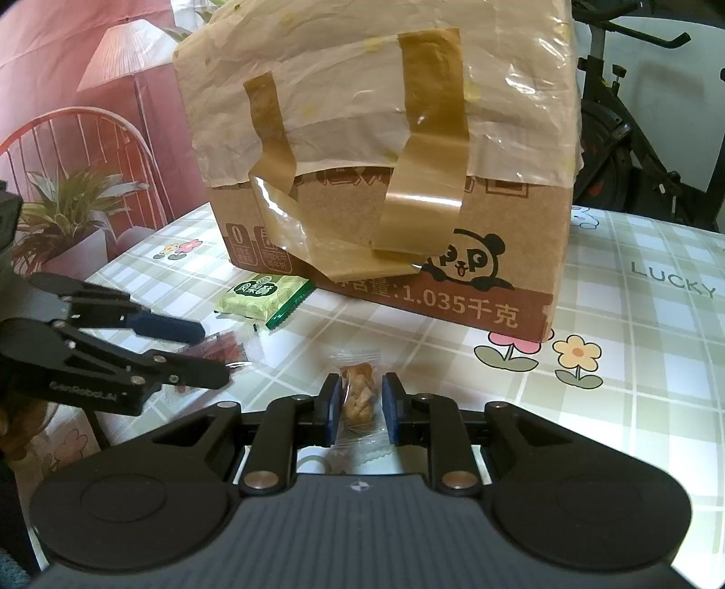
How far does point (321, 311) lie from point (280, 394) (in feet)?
0.245

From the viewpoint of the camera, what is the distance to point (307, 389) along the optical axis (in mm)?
179

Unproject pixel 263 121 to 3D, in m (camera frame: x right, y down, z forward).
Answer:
(-0.060, -0.111, 0.183)

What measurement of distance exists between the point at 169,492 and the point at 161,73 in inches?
27.49

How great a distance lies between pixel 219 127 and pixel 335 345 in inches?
7.00

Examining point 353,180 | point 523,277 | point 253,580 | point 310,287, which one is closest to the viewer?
point 253,580

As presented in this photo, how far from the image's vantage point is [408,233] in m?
0.126

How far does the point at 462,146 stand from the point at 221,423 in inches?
5.40

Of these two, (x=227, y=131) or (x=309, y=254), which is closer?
(x=309, y=254)

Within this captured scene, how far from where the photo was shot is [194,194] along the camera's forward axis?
595 mm

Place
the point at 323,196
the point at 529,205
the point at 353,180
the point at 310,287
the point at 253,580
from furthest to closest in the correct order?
1. the point at 310,287
2. the point at 323,196
3. the point at 353,180
4. the point at 529,205
5. the point at 253,580

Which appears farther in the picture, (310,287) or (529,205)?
(310,287)

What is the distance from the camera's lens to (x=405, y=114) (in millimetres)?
136

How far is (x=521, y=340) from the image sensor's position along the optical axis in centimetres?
17.8

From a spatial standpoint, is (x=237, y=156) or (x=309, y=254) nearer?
(x=309, y=254)

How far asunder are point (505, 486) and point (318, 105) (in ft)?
0.588

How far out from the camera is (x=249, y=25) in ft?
0.458

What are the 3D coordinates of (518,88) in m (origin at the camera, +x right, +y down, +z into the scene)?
(0.062, -0.084, 0.104)

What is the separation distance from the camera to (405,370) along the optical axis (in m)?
0.179

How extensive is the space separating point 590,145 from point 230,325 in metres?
1.255

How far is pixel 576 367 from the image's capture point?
0.501ft

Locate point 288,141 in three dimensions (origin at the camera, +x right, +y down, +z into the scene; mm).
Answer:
(-43, -94, 182)

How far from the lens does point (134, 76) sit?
40.5 cm
